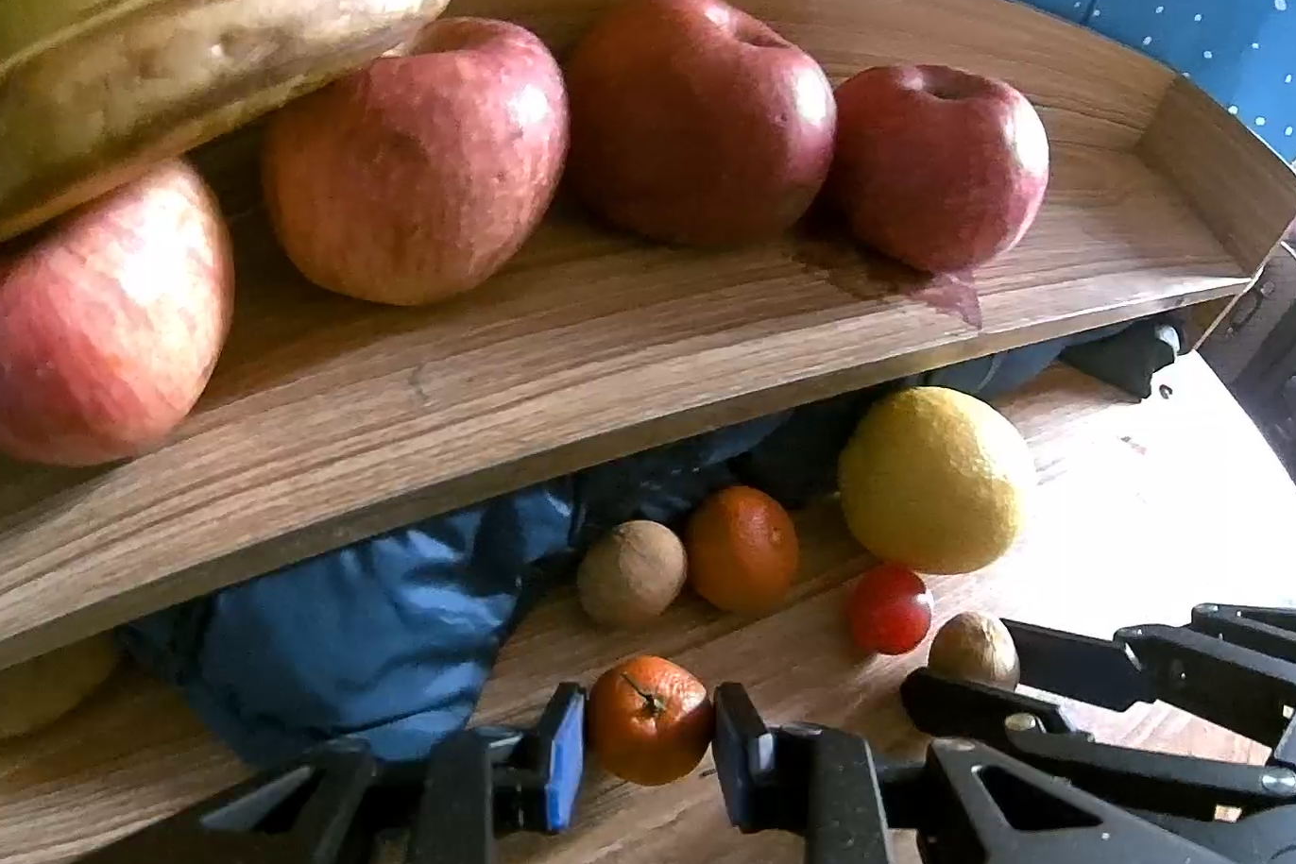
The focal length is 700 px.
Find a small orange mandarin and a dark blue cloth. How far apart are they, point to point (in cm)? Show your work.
Small orange mandarin: at (647, 719), depth ≈ 13.4 cm
Dark blue cloth: at (358, 613), depth ≈ 13.5 cm
Gap in the image plane ≈ 6.3 cm
Depth gap = 13.5 − 13.4 = 0.1 cm
Distance = √(gap in the image plane² + depth gap²) = √(6.3² + 0.1²) = 6.3 cm
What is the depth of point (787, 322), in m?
0.16
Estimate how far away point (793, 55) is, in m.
0.13
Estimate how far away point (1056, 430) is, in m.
0.26
